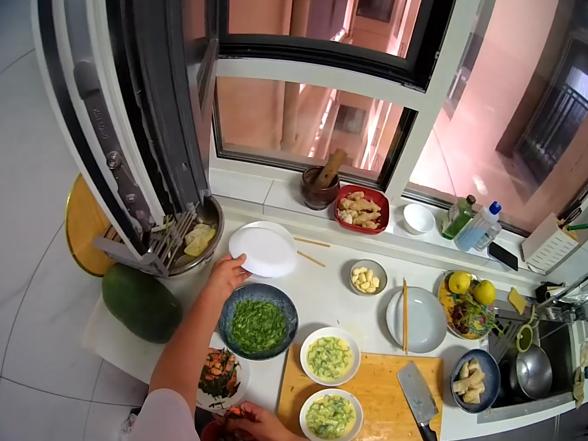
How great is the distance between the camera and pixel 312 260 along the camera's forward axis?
2.595ft

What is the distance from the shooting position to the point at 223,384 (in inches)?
20.70

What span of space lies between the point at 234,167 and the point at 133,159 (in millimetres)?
765

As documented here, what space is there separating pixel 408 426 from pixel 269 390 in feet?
1.246

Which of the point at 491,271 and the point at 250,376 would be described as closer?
the point at 250,376

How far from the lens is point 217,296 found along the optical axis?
1.705ft

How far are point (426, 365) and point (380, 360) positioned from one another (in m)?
0.149

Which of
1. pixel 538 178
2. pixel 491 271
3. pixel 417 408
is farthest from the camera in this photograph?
pixel 538 178

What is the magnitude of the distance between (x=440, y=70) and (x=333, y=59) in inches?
10.22

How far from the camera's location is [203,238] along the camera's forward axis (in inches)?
27.58

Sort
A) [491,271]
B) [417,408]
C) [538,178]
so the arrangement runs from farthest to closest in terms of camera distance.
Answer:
1. [538,178]
2. [491,271]
3. [417,408]

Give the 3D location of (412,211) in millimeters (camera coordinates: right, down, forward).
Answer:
(375, -32, 760)

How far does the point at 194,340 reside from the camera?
40.5cm

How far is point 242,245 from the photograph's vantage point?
0.667 metres

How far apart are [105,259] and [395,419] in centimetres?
86.3

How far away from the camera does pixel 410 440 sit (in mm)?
432

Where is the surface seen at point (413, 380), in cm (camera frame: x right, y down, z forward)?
(31.8, 42.8, 54.3)

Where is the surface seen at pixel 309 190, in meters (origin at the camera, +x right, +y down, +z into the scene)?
(0.046, -0.089, 0.770)

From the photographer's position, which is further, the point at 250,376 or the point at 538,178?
the point at 538,178

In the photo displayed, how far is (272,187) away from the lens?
858 millimetres

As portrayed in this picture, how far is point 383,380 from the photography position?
542 mm

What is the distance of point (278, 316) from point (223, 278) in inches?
7.13
